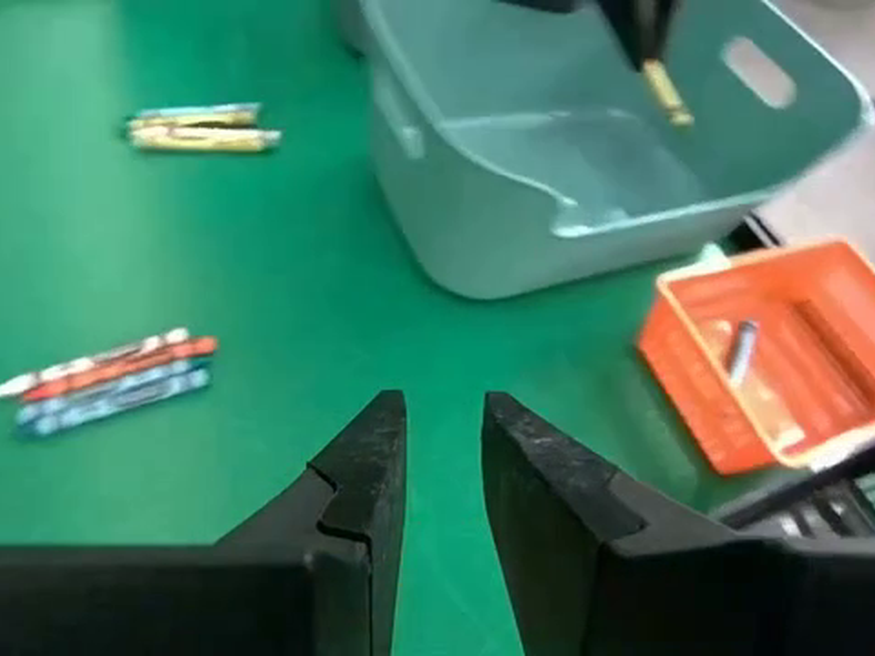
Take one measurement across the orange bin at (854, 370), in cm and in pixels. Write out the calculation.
Real span ≈ 12.2 cm
Edge pixels: (756, 252), (848, 452)
Span in the image = √((848 − 756)² + (452 − 252)²) = 220 px
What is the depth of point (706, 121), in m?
0.432
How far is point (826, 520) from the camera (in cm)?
32.2
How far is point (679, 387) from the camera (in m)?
0.336
